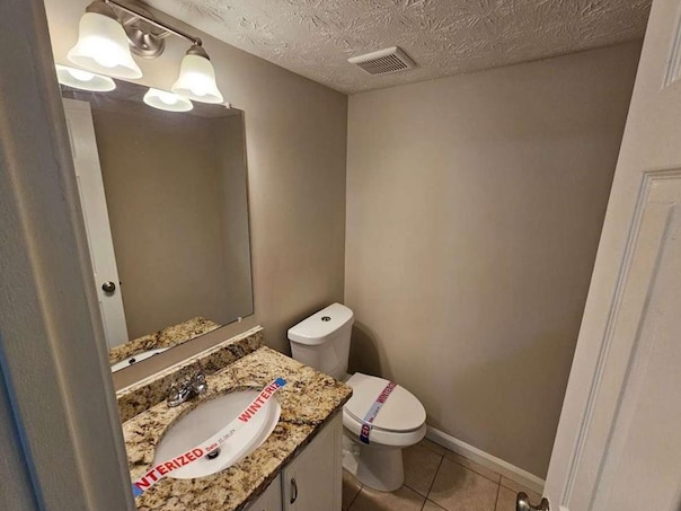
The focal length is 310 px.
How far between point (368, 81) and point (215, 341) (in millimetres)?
1458

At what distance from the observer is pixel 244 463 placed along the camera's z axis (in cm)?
88

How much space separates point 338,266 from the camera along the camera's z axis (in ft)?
6.59

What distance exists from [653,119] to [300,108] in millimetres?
1393

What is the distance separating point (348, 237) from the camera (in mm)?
2002

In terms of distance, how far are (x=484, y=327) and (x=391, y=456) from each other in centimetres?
83

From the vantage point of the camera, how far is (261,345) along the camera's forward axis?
4.91ft

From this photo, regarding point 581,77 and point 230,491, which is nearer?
point 230,491

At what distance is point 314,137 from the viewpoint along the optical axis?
1.64m

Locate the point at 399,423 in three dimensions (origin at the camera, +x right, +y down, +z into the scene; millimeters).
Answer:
(290, 819, 1493)

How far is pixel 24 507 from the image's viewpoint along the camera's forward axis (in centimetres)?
28

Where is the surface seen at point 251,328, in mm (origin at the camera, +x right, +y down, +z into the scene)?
(-423, 352, 1479)

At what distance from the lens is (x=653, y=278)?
390mm

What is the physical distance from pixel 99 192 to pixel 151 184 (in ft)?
0.51

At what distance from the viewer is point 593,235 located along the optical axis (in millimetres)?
1299

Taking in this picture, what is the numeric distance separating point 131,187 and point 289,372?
0.90 m

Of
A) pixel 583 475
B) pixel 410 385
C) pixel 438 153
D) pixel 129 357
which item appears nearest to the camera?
pixel 583 475

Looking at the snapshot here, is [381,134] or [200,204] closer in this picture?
[200,204]

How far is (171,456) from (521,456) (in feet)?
5.67

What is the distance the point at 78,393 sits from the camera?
31cm

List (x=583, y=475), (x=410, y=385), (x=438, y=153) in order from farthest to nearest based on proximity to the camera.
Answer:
(x=410, y=385), (x=438, y=153), (x=583, y=475)

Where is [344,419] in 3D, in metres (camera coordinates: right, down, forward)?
(0.02, 0.82, 1.53)

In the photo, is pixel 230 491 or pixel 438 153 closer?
pixel 230 491
